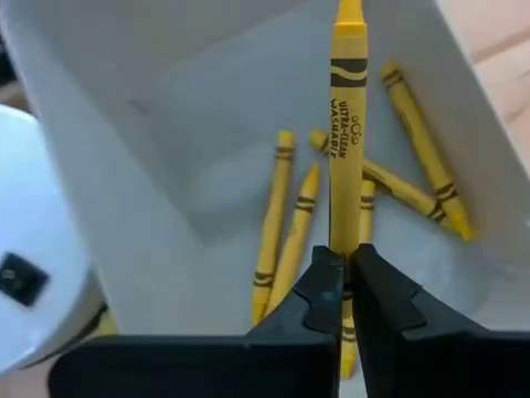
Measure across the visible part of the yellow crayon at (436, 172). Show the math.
True span: about 9.4 cm
Edge pixels: (386, 64), (468, 239)
Apparent span = sqrt((468 - 386)^2 + (239 - 64)^2) = 193 px
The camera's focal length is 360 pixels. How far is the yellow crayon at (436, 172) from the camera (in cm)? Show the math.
Depth = focal length * true span / apparent span = 360 * 9.4 / 193 = 17.5 cm
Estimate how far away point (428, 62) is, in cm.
15.4
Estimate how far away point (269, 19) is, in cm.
17.9
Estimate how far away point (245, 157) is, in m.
0.177
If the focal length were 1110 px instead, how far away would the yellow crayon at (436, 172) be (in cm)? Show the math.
Depth = focal length * true span / apparent span = 1110 * 9.4 / 193 = 54.1 cm
